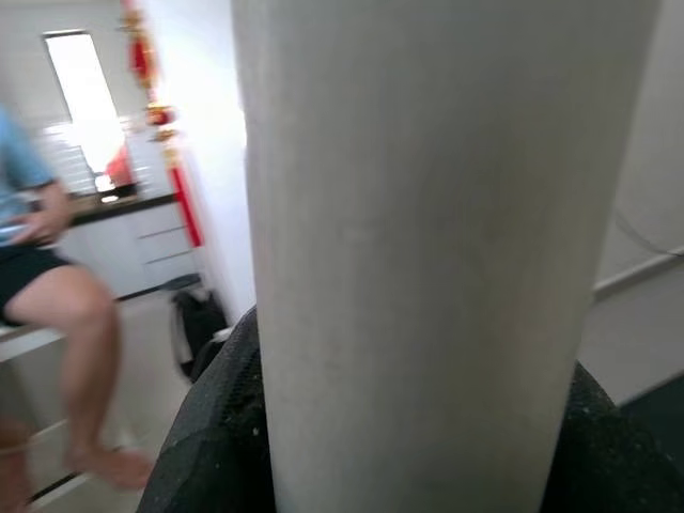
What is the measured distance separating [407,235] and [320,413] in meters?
0.024

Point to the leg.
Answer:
(428, 246)

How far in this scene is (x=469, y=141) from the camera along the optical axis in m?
0.046

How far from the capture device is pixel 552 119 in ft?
0.150

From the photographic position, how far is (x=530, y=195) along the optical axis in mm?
48

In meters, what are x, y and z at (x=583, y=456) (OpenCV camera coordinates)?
(0.032, 0.027, 0.057)

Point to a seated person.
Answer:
[43, 268]

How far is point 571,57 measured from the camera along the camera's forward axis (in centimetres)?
4.4

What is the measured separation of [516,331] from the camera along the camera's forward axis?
5.4 centimetres

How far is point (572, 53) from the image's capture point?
0.044m

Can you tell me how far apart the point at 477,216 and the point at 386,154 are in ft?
0.041

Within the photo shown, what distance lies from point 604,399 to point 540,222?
3.3cm

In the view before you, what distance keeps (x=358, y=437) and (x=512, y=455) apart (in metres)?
0.020

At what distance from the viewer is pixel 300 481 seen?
2.21 inches

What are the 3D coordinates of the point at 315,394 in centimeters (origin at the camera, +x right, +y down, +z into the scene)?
(-0.3, 1.8, 5.2)

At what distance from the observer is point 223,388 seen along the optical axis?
6.2 cm
